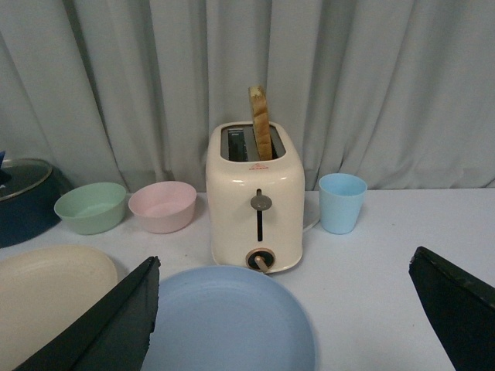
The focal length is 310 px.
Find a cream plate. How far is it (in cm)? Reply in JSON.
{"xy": [50, 285], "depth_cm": 42.4}
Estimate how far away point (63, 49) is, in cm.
46.5
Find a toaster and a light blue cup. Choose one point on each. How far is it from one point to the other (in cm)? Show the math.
Toaster: pixel (255, 196), depth ~ 35.3 cm
Light blue cup: pixel (344, 212), depth ~ 48.7 cm
Gap in the image plane ~ 14.7 cm
Depth gap = 48.7 - 35.3 = 13.4 cm
Straight-line distance = sqrt(gap in the image plane**2 + depth gap**2) = sqrt(14.7**2 + 13.4**2) = 19.9 cm
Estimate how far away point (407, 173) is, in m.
0.603
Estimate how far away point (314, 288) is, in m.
0.416
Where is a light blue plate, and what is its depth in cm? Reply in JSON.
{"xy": [226, 317], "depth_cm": 37.2}
